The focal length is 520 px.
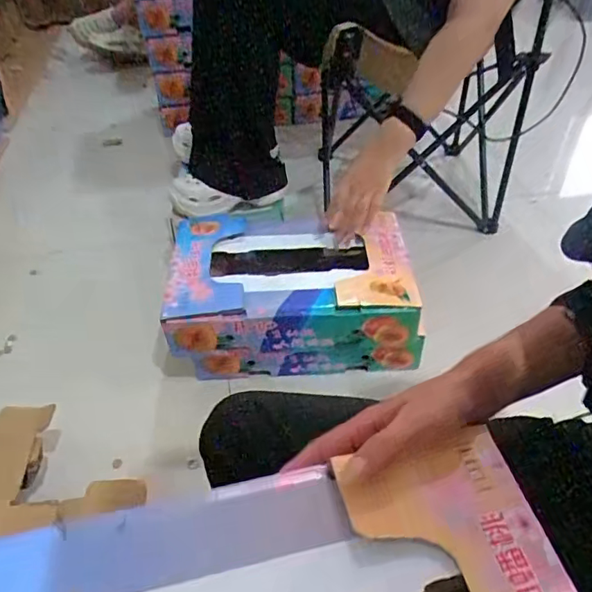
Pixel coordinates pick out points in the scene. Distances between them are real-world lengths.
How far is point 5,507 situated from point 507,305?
1274 millimetres

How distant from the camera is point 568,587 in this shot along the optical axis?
325 mm

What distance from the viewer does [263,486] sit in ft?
1.219

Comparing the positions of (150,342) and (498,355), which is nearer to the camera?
(498,355)

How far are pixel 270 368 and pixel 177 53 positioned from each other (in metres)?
0.882

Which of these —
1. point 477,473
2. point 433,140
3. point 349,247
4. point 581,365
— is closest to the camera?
point 477,473

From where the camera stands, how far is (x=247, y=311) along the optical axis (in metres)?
0.807

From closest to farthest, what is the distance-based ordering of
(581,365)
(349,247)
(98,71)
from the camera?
(581,365)
(349,247)
(98,71)

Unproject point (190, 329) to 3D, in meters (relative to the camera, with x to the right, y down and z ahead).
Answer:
(-0.161, 0.052, 0.806)

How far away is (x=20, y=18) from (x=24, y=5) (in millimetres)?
64

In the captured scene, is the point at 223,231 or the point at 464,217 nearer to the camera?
the point at 223,231

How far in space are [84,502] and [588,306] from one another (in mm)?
630

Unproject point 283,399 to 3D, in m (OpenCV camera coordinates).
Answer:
(-0.015, 0.123, 0.622)

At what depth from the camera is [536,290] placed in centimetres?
147.5

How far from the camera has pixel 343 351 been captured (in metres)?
0.863

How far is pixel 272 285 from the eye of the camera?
0.841 m

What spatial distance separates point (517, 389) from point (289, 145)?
1.111m

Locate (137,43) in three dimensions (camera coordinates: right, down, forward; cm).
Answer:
(-51.9, -82.8, 171.8)

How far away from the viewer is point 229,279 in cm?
84.9

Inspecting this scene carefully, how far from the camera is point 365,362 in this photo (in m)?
0.936

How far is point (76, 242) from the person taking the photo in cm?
120.5

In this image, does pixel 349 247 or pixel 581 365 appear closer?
pixel 581 365

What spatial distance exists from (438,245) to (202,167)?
72.9 centimetres
